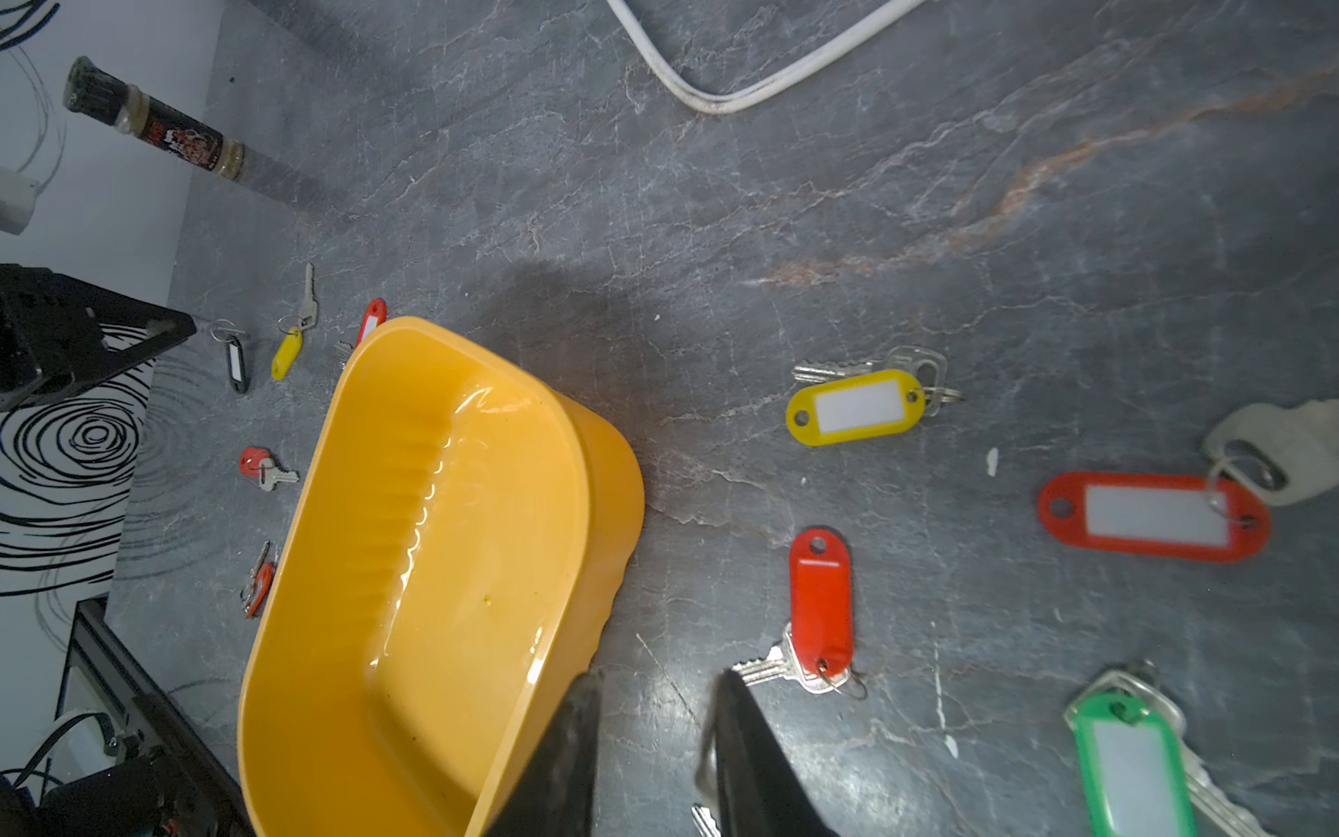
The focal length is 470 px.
Trimming the image upward from its lower edge, which of the silver key at (309, 309) or the red-tagged key at (820, 556) is the last to be trimmed off?
Answer: the silver key
To push the silver key at (309, 309) toward the red-tagged key at (820, 556), should I put my hand on the right or left side of the silver key at (309, 309), as seen from the camera?
Answer: left
Pulling the silver key at (309, 309) toward the side edge of the photo it's closest to: right or left?
Answer: left
